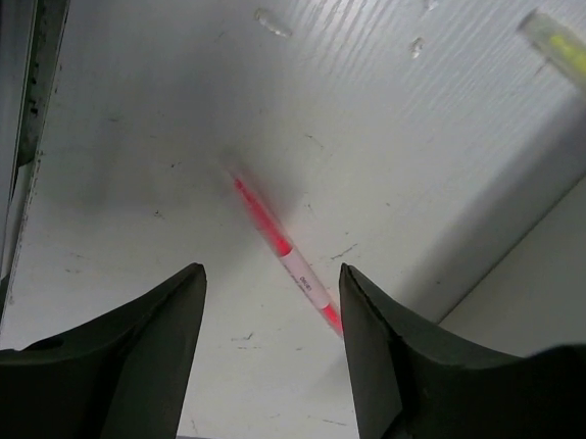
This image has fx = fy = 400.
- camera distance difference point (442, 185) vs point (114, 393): 11 cm
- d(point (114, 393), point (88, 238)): 12 cm
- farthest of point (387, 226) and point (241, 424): point (241, 424)
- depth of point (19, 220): 17 cm
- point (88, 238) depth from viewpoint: 18 cm
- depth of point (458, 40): 14 cm
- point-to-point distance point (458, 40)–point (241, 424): 32 cm
